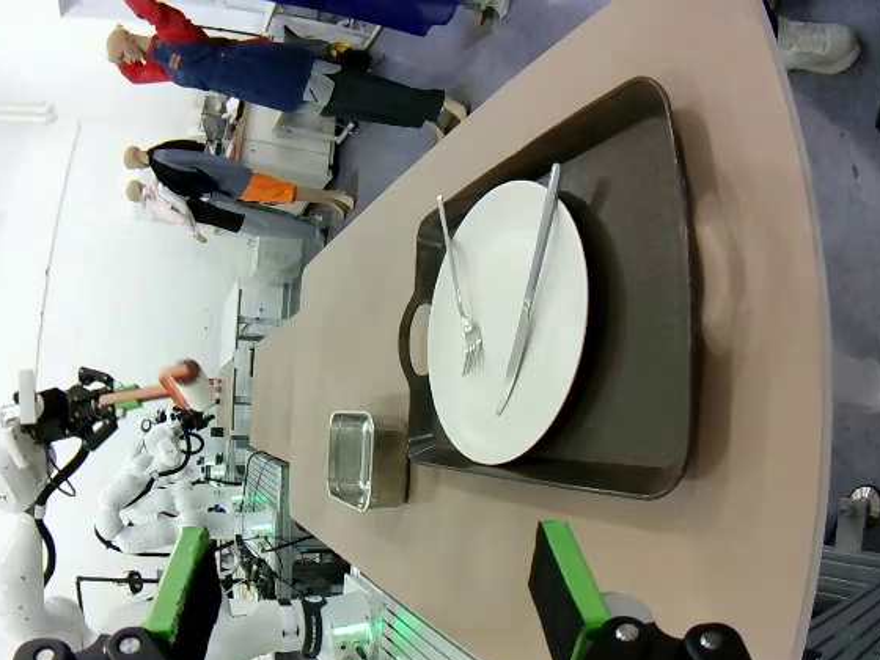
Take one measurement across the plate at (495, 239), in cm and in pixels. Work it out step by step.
True size ~ 25.7 cm
Edge pixels: (487, 464), (527, 181)
Size in the image = sqrt((527 - 487)**2 + (464 - 181)**2) = 286 px
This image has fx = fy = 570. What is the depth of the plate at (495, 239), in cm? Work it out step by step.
Depth = focal length * true size / size in the image = 570 * 25.7 / 286 = 51.2 cm
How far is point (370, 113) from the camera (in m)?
2.357
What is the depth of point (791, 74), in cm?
96.9
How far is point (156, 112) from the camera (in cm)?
508.8
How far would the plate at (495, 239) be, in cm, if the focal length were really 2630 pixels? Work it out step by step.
Depth = focal length * true size / size in the image = 2630 * 25.7 / 286 = 236.3 cm
